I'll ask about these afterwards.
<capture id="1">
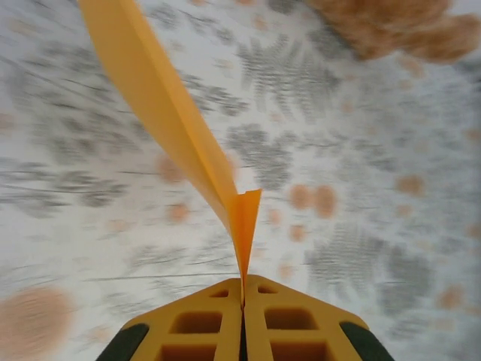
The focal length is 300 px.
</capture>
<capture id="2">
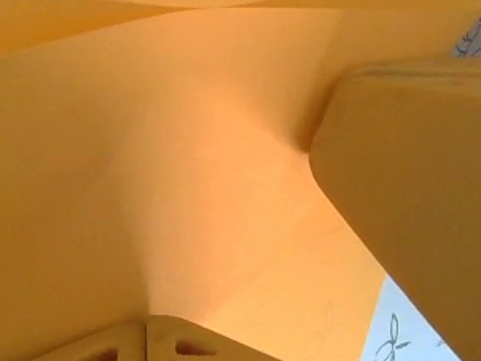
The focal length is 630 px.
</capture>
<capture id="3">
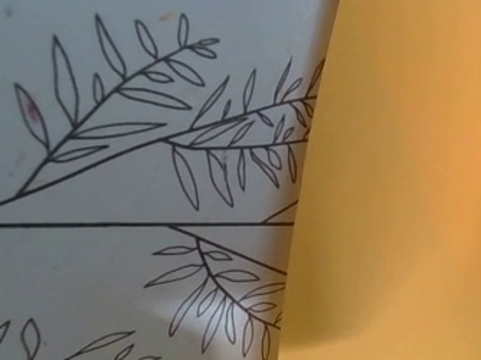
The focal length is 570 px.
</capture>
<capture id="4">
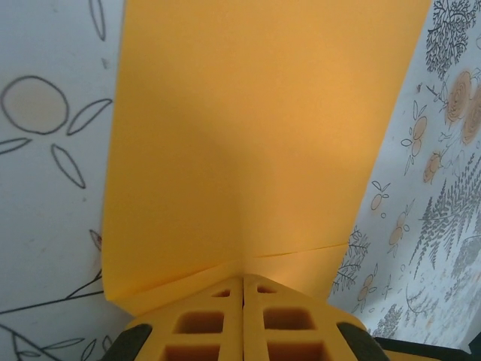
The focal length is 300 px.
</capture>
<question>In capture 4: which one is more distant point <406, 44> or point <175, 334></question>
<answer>point <406, 44></answer>
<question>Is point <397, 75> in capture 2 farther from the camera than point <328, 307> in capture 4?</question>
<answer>yes</answer>
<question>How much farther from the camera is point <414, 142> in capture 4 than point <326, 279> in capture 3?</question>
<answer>1.7 inches</answer>
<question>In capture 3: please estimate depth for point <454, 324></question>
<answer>5.4 inches</answer>
